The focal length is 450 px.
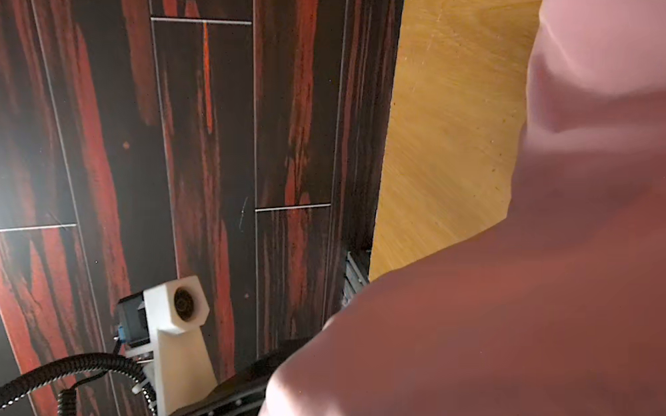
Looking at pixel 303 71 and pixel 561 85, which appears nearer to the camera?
pixel 561 85

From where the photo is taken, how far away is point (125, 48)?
0.496 m

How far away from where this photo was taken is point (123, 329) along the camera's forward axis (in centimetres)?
28.3

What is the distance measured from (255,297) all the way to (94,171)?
0.938 ft

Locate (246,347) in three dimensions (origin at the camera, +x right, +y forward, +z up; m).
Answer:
(-0.143, 0.724, -0.217)

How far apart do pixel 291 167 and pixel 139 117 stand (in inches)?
7.95

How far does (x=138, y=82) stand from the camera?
0.514 meters

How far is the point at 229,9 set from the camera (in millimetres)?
515

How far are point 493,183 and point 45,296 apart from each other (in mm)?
571

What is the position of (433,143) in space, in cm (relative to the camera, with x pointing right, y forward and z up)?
(10.0, 45.3, 5.9)

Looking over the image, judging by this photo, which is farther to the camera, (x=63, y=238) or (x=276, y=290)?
(x=276, y=290)

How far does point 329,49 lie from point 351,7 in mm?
52

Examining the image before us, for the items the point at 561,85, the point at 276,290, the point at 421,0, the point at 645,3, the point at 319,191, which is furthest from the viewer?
the point at 276,290

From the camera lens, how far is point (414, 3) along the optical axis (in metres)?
0.470

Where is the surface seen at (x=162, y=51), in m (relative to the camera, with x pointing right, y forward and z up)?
(-0.194, 0.510, 0.166)

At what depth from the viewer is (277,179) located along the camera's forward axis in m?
0.621

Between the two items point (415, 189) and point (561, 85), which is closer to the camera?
point (561, 85)

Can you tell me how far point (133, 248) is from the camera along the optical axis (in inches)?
23.33

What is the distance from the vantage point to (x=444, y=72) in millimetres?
427

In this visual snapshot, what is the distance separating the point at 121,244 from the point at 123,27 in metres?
0.255

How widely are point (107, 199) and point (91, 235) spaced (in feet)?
0.176

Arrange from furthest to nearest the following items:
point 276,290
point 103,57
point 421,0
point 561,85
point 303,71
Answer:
1. point 276,290
2. point 303,71
3. point 103,57
4. point 421,0
5. point 561,85

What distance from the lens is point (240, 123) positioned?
57.2cm
